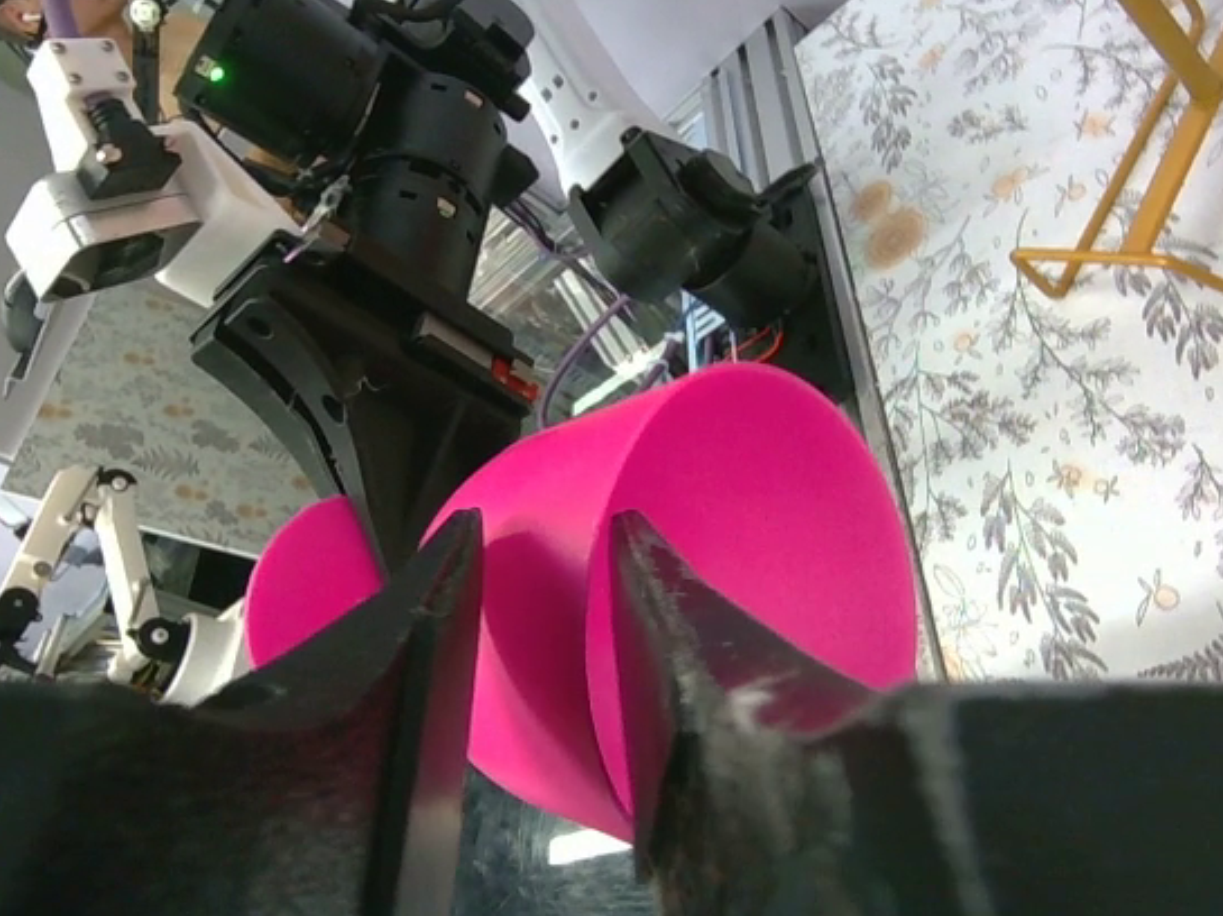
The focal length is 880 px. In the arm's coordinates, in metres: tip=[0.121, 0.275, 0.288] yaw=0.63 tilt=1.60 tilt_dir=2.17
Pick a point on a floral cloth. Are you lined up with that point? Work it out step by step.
Floral cloth: at (1076, 434)
Going straight down, the gripper lands at: (1208, 845)
Error right in the picture ≈ 0.022 m, after correcting for the viewing angle (in raw pixels, the point is left of the landing spot)
Error up in the picture ≈ 0.161 m
Picture right, in the arm's axes = (cos(yaw), sin(yaw)) = (cos(0.63), sin(0.63)) = (0.808, 0.589)
Picture up, in the arm's axes = (-sin(yaw), cos(yaw)) = (-0.589, 0.808)
Move = error right × picture right + error up × picture up = 0.022 × (0.808, 0.589) + 0.161 × (-0.589, 0.808) = (-0.077, 0.143) m
New position = tip + move = (0.121, 0.275) + (-0.077, 0.143) = (0.044, 0.418) m
Length of the move = √((-0.077)² + 0.143²) = 0.162 m
Lined up (within 0.02 m)? 0.162 ≥ 0.02, so no
